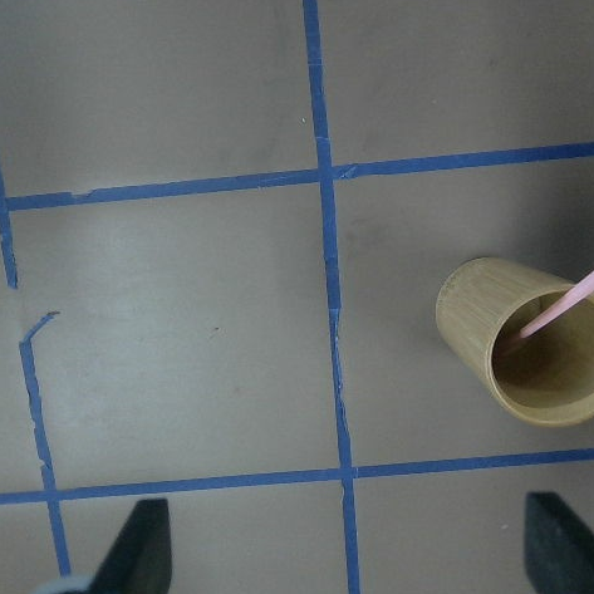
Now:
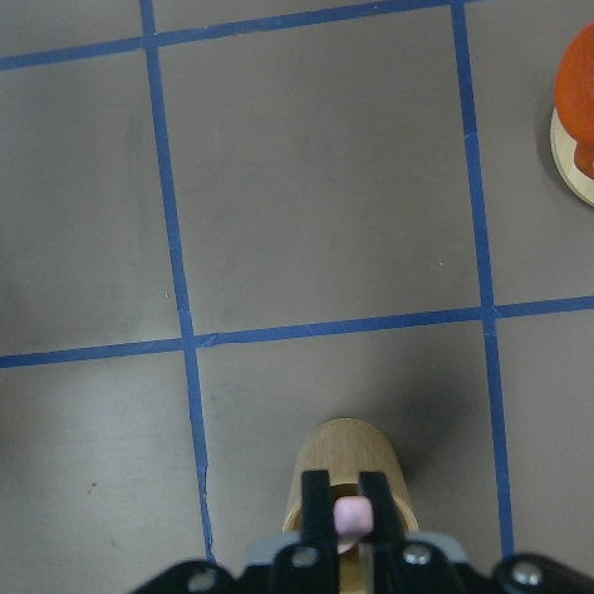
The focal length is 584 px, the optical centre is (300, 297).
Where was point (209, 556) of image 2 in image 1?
[337, 401]
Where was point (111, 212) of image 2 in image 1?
[242, 20]
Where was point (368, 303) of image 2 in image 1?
[525, 131]
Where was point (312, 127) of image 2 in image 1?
out of view
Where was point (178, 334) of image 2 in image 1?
[315, 164]
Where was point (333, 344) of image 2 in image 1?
[483, 177]
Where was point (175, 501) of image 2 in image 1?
[304, 345]
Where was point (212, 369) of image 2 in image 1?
[350, 203]
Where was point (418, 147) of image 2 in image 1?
out of view
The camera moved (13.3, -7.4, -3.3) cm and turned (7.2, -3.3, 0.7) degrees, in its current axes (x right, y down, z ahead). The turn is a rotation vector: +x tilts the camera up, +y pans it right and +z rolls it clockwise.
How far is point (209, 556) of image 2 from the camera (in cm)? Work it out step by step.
In image 1: (337, 401)
Lens distortion: small
Without the rotation = (337, 401) rotated by (-7.2, 3.3, -0.7) degrees = (374, 479)
Disparity in x = 374 - 209 = 165 px
Pixels from centre = 374 - 300 = 74 px
Depth = (focal length × move right - pixels from centre × move ahead) / disparity = (584 × 13.3 - 74 × (-3.3)) / 165 = (7767.2 - (-244.2)) / 165 = 8011.4 / 165 = 48.6 cm
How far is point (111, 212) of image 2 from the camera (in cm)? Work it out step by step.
In image 1: (242, 20)
Lens distortion: small
Without the rotation = (242, 20) rotated by (-7.2, 3.3, -0.7) degrees = (275, 107)
Disparity in x = 275 - 111 = 164 px
Pixels from centre = 275 - 300 = -25 px
Depth = (focal length × move right - pixels from centre × move ahead) / disparity = (584 × 13.3 - (-25) × (-3.3)) / 164 = (7767.2 - 82.5) / 164 = 7684.7 / 164 = 46.9 cm
